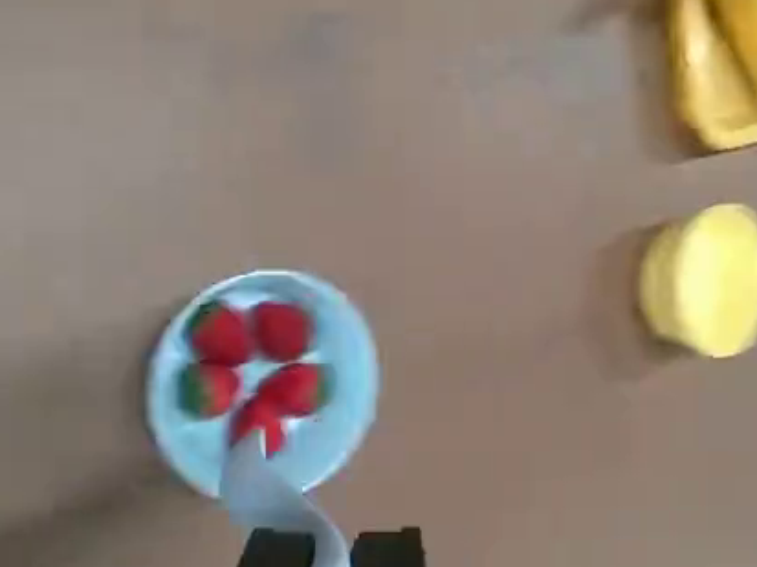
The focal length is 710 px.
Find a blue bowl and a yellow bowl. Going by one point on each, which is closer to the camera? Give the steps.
Blue bowl: pixel (266, 378), depth ≈ 38.6 cm
Yellow bowl: pixel (706, 277), depth ≈ 56.1 cm
Depths: 38.6 < 56.1
Closer to the camera: blue bowl
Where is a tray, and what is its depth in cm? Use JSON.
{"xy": [702, 68], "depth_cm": 53.7}
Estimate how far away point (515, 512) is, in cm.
52.0
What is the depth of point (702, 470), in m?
0.633
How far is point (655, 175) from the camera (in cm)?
56.4
